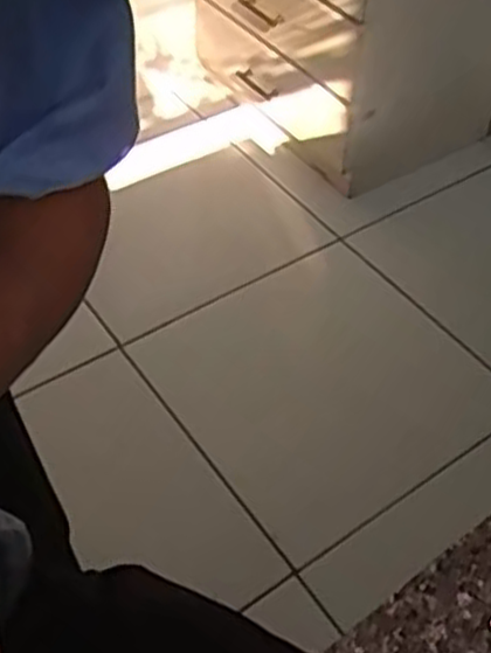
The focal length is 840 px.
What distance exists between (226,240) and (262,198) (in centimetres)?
11.6

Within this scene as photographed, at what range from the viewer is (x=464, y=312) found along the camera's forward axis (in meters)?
1.25

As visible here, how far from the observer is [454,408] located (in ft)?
4.11

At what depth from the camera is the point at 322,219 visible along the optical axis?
57.16 inches

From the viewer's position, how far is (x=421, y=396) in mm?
1294

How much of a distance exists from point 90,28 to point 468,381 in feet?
3.26

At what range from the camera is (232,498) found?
1056 mm

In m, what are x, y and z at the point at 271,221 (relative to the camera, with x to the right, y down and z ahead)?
(0.048, -0.193, 1.538)

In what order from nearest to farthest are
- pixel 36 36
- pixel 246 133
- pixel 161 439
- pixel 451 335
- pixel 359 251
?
1. pixel 36 36
2. pixel 161 439
3. pixel 451 335
4. pixel 359 251
5. pixel 246 133

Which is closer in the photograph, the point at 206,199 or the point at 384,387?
the point at 384,387

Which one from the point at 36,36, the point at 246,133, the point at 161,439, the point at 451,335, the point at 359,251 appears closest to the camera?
the point at 36,36

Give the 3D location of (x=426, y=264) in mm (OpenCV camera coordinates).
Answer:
(283, -97, 1309)

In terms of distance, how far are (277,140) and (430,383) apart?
0.55 m

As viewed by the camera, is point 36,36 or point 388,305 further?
point 388,305

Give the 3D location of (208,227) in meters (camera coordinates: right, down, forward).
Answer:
(-0.072, -0.194, 1.643)

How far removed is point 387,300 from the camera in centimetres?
133.5

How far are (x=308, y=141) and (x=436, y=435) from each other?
0.55 metres

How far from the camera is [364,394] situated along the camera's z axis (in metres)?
1.37

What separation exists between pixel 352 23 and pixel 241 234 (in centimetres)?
47.7

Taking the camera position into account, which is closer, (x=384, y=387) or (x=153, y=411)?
(x=153, y=411)

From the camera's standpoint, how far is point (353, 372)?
1382mm

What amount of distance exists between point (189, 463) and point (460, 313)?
0.46m

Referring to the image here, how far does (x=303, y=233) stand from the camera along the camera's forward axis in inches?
58.70
